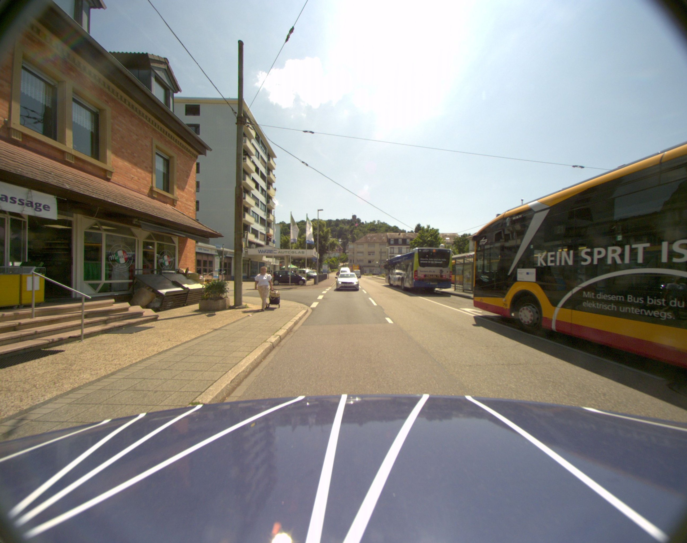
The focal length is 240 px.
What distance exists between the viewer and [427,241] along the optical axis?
5540 centimetres

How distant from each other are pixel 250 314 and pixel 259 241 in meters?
34.4

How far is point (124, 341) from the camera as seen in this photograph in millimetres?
5284

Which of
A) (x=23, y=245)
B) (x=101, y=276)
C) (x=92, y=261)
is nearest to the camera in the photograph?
(x=23, y=245)

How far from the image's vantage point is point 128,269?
31.1 ft

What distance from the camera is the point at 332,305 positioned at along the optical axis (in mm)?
12046

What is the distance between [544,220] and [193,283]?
12.4 metres

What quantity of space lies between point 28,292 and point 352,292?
14.7m

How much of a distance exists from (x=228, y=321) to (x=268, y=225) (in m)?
42.1

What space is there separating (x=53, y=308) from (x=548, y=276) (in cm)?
1199

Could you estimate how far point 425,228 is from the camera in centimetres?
5561

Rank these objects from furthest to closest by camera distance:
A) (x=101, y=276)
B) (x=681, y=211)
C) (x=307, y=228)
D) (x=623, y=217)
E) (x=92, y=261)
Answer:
(x=307, y=228) > (x=92, y=261) > (x=101, y=276) > (x=623, y=217) > (x=681, y=211)

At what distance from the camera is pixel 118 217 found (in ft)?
22.1

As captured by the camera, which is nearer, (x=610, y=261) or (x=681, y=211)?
(x=681, y=211)

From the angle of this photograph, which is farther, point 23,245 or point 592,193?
point 23,245

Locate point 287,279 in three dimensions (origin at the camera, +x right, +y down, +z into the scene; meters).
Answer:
(-6.01, 0.55, 25.46)

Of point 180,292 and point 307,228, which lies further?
point 307,228

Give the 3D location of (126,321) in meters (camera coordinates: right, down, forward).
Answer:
(-5.59, 1.21, 6.16)

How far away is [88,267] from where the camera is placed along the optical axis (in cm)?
757

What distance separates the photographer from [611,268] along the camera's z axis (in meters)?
3.95

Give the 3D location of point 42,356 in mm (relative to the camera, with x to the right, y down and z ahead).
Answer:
(-5310, 1447, 4239)

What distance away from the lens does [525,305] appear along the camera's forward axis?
5938 mm

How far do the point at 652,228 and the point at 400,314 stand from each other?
634 centimetres
